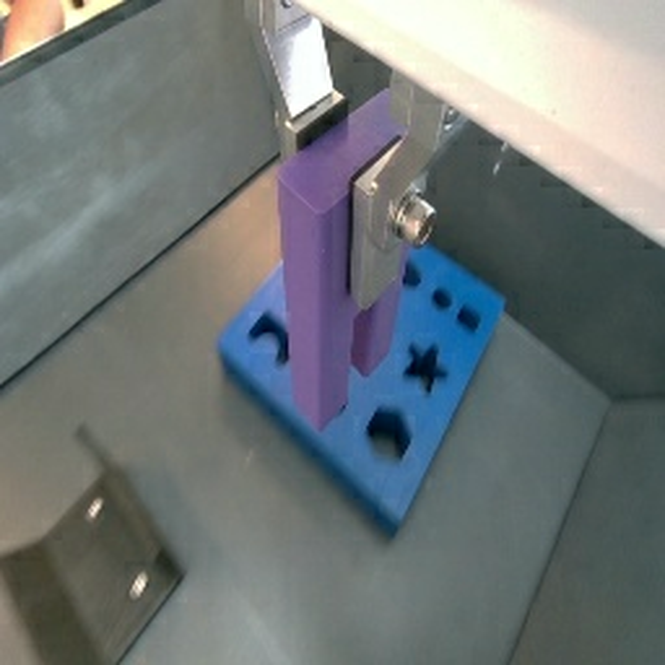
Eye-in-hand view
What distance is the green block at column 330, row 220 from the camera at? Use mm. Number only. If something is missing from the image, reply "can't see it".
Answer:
can't see it
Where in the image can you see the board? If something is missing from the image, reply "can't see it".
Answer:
column 263, row 346
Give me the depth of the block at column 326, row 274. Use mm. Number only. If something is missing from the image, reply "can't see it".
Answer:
131
